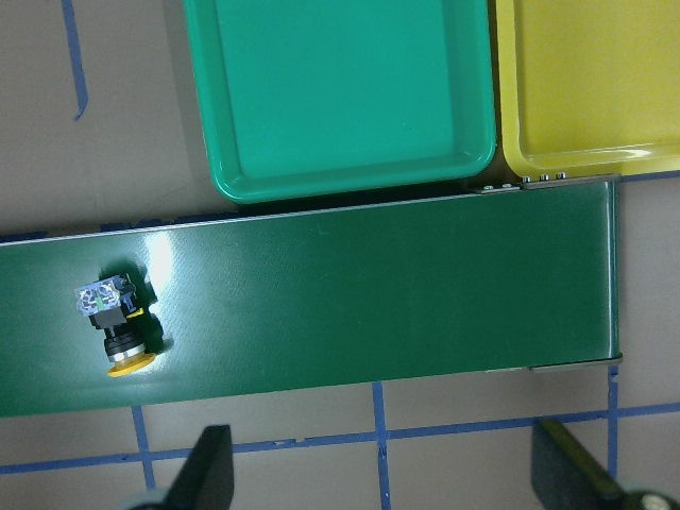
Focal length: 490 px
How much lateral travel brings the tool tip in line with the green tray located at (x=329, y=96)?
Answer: About 24 millimetres to the left.
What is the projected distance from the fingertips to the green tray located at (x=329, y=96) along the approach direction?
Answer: 308 millimetres in the pointing direction.
